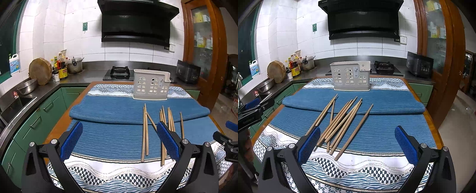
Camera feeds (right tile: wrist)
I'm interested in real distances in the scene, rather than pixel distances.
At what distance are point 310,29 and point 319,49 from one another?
39.7 centimetres

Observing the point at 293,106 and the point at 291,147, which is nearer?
the point at 291,147

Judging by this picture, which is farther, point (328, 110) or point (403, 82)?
point (403, 82)

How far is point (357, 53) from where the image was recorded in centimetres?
112.2

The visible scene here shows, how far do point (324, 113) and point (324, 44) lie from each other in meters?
1.19

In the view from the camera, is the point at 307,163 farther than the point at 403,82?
No

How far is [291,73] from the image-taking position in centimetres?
89.7

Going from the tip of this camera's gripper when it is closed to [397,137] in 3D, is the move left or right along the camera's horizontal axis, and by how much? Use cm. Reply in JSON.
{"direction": "right", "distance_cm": 4.9}

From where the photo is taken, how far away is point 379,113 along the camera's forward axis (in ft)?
1.04

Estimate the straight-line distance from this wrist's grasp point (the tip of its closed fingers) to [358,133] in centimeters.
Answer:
14.5

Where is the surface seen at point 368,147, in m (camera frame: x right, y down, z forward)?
(0.031, 0.123, 0.220)

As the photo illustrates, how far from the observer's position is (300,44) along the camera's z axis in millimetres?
1062

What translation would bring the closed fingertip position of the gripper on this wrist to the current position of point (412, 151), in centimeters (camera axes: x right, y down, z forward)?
(4.9, 0.9, -6.7)

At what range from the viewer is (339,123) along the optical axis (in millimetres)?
289

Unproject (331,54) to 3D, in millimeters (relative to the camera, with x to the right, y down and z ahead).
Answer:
(-358, -662, 1158)

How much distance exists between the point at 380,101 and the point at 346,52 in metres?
1.03

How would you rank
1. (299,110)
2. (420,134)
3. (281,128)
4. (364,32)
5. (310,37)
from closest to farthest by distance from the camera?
1. (420,134)
2. (281,128)
3. (299,110)
4. (364,32)
5. (310,37)

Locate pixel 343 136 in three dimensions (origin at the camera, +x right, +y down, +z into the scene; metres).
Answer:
(-0.040, 0.105, 0.253)

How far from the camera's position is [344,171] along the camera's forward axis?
16.3 cm

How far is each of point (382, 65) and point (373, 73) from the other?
0.708 feet

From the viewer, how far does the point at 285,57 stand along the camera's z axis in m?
0.89

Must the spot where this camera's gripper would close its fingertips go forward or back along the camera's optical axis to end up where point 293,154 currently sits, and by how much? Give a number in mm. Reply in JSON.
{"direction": "back", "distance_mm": 78}

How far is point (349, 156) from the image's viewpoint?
0.20m

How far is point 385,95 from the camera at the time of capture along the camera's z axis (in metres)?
0.42

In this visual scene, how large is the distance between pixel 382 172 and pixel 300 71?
4.700ft

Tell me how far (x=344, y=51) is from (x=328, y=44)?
0.872ft

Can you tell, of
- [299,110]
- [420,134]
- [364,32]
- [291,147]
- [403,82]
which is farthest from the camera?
[364,32]
